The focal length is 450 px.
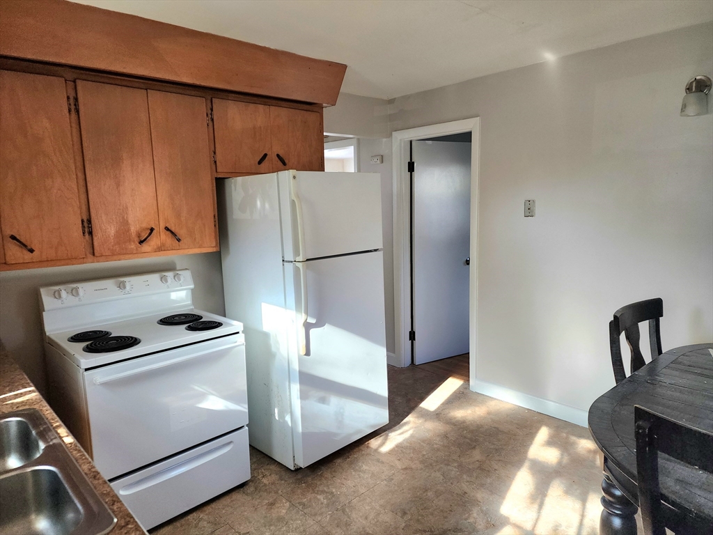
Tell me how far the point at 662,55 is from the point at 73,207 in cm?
299

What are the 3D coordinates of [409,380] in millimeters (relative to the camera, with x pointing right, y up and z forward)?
(436, -938, 3742)

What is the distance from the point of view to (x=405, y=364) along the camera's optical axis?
13.3ft

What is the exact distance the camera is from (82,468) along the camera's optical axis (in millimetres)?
1067

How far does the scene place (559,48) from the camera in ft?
8.37

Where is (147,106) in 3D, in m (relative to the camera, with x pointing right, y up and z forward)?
(-1.01, 0.77, 2.17)

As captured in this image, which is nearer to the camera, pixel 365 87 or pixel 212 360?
pixel 212 360

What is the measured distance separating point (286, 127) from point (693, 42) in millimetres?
2186

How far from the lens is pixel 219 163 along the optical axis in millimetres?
2484

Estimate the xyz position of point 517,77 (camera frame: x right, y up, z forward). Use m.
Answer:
(1.04, 1.23, 2.92)

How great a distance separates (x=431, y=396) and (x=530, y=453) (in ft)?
3.08

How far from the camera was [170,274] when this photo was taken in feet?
8.44

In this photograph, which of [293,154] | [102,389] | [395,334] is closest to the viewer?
[102,389]

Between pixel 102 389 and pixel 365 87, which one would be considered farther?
pixel 365 87

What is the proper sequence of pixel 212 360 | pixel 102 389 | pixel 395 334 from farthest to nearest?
pixel 395 334, pixel 212 360, pixel 102 389

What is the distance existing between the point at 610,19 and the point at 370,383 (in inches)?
89.5

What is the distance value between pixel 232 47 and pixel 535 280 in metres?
2.30

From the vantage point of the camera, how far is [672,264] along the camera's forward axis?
244cm

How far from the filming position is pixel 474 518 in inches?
83.1

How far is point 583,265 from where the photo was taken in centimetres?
277

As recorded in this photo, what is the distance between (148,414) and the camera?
201 cm

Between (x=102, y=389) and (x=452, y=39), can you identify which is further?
(x=452, y=39)

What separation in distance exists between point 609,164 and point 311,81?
1.80 meters
